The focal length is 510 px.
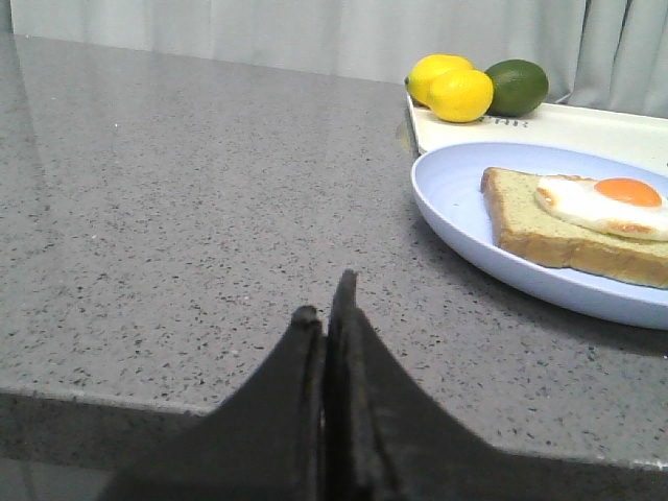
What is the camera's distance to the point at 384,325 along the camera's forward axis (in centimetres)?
24.1

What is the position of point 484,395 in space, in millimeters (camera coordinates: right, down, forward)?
(60, 68, 207)

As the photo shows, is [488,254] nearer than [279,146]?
Yes

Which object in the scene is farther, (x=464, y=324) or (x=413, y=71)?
(x=413, y=71)

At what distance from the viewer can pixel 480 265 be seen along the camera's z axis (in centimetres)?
27.2

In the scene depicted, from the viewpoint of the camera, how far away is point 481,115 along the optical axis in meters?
0.572

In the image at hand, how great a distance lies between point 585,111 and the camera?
65.8 cm

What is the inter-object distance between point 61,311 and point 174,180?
0.154 m

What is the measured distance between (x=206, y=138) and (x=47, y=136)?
4.82 inches

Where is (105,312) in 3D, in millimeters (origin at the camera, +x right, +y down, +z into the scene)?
(-101, 38, 228)

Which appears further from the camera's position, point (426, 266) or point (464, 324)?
point (426, 266)

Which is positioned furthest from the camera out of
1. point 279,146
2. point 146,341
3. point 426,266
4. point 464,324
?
point 279,146

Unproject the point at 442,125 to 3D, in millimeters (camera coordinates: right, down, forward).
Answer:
(117, -111, 562)

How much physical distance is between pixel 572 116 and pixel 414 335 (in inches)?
21.36

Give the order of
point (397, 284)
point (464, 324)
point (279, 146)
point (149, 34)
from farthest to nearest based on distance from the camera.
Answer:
point (149, 34) > point (279, 146) > point (397, 284) > point (464, 324)

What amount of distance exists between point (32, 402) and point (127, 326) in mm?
46

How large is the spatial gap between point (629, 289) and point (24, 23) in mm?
834

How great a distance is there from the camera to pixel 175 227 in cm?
30.3

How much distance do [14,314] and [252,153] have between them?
23.7 cm

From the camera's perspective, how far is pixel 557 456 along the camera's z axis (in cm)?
18.5

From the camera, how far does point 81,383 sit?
0.191 meters

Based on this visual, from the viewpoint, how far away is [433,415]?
75 mm

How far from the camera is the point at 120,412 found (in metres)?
0.186
